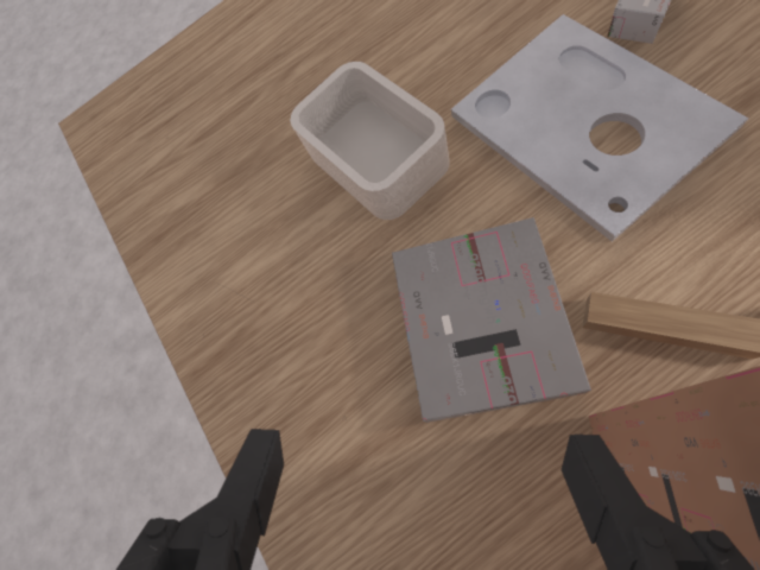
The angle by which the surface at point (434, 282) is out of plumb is 90°.
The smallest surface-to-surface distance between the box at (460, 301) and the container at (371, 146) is 0.040 m.
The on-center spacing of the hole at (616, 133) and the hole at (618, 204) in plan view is 0.061 m.
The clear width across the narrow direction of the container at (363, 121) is 0.069 m.
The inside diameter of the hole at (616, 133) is 0.039 m.
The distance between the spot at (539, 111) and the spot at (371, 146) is 0.144 m.
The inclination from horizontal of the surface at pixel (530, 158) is 0°.
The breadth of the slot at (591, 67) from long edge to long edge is 0.026 m.
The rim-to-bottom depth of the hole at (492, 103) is 0.007 m.
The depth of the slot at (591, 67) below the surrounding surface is 0.004 m.
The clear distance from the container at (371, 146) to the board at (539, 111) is 0.029 m.
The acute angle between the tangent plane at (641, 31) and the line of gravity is 0°.
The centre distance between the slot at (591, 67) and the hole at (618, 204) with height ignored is 0.129 m.
